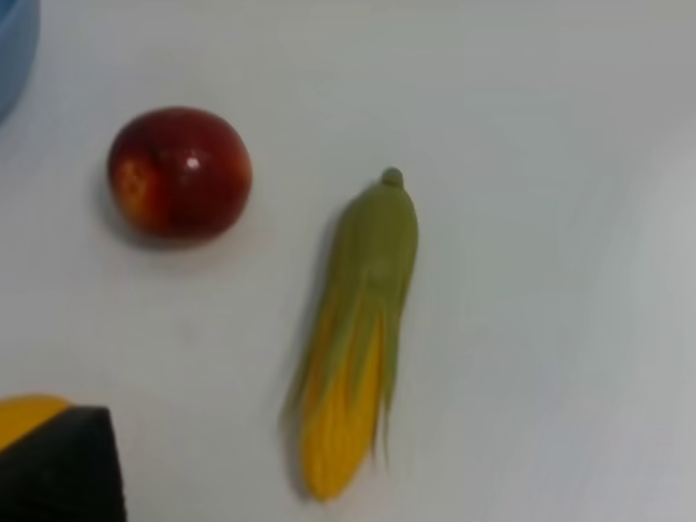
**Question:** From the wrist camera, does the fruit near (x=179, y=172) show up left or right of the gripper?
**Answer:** left

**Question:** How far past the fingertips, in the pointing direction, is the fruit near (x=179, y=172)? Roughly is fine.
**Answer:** 0.36 m

